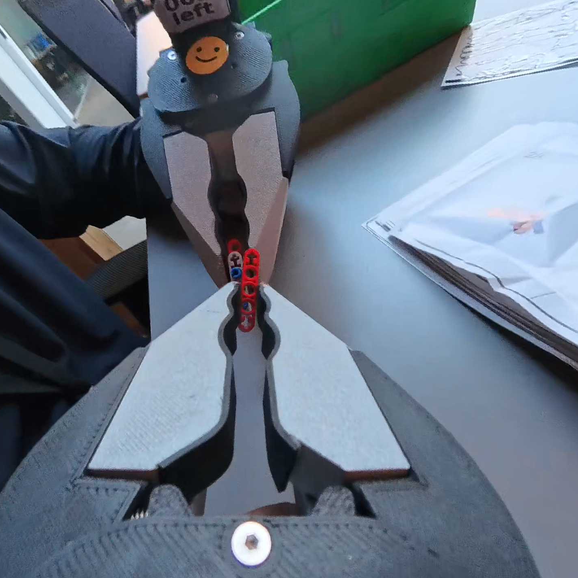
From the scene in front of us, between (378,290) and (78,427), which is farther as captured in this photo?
(378,290)

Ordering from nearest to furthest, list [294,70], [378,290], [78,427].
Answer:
[78,427]
[378,290]
[294,70]

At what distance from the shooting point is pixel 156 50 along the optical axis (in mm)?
888

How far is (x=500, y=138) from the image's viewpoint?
0.844ft

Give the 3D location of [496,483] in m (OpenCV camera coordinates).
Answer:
(0.081, 0.078, 0.134)

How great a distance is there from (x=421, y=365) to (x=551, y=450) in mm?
56

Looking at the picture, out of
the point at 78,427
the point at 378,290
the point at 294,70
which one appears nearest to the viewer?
the point at 78,427

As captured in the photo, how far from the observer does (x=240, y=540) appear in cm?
4.7

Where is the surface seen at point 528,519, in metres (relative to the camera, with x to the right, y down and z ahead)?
(0.087, 0.086, 0.125)

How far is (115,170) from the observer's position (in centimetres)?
34.6

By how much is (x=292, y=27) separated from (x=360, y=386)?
0.33 metres

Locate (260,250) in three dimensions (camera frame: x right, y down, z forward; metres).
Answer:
(-0.017, -0.018, 0.169)

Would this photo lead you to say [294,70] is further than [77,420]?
Yes

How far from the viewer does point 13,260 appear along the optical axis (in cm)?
25.3

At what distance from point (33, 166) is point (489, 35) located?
469 millimetres

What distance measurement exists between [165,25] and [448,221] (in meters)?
0.20

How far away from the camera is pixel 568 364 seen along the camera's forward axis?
14.4 cm

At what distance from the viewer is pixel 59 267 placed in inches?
11.41

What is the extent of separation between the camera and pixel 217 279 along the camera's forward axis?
17.2 cm

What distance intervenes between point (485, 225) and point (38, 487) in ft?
0.75

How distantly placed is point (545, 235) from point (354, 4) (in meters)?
0.26

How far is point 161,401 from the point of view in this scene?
7.3cm
